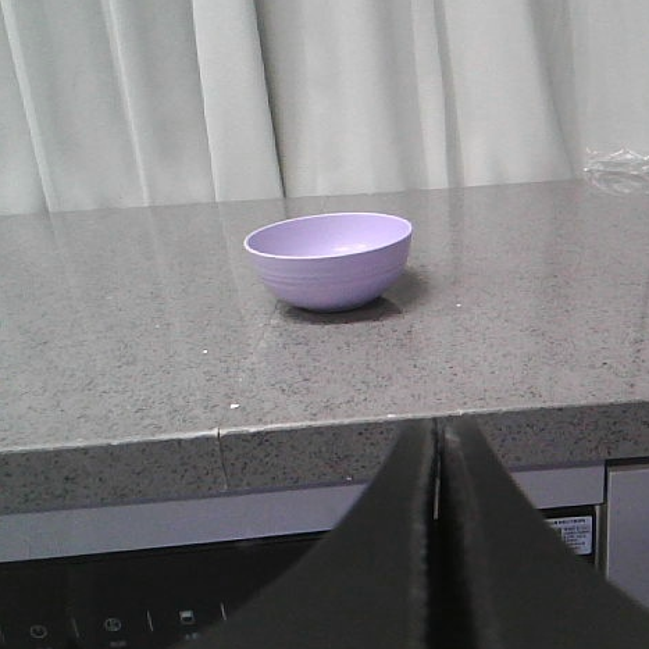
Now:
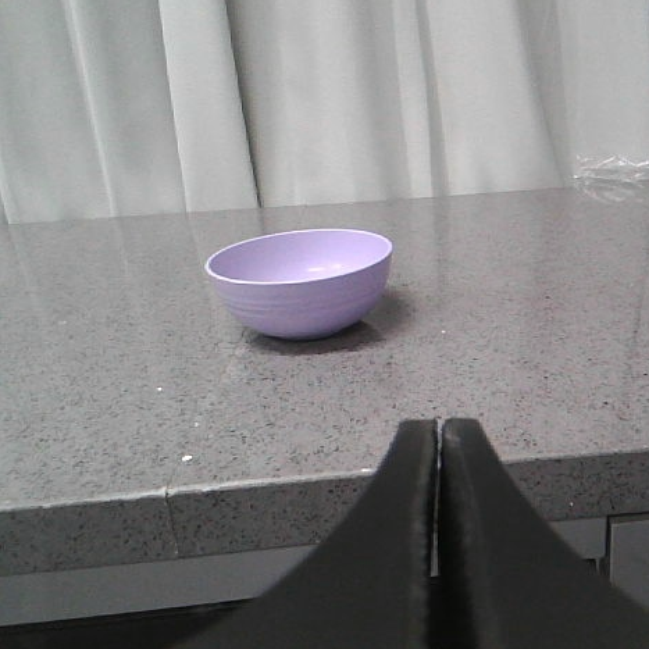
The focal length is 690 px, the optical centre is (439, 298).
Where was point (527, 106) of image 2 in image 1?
[539, 101]
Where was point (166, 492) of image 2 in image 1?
[217, 432]
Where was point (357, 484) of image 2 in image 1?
[384, 427]
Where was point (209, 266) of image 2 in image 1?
[247, 243]
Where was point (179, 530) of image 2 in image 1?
[229, 466]
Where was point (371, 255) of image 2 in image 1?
[393, 234]
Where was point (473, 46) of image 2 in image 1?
[487, 44]
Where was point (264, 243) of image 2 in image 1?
[295, 225]
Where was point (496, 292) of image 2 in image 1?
[508, 272]
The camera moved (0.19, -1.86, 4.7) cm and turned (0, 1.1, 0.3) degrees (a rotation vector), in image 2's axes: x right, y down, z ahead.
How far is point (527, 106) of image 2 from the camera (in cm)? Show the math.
In image 1: (539, 101)
Lens distortion: small
Corrected for the turn = (539, 101) rotated by (0, -1.1, -0.3) degrees = (524, 101)
Parallax in y = 101 - 106 = -5 px, too small to triangulate
Depth ≈ 91.8 cm
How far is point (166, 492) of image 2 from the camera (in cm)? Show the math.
In image 1: (217, 432)
Lens distortion: small
Corrected for the turn = (217, 432) rotated by (0, -1.1, -0.3) degrees = (203, 434)
Parallax in y = 434 - 492 = -58 px
Pixels from centre = 434 - 298 = 136 px
Depth = (focal length · move down - pixels from centre · move ahead) / parallax = (690 · (-1.86) - 136 · 4.7) / (-58) = (-1283.4 - 639.2) / (-58) = -1922.6 / (-58) = 33.1 cm
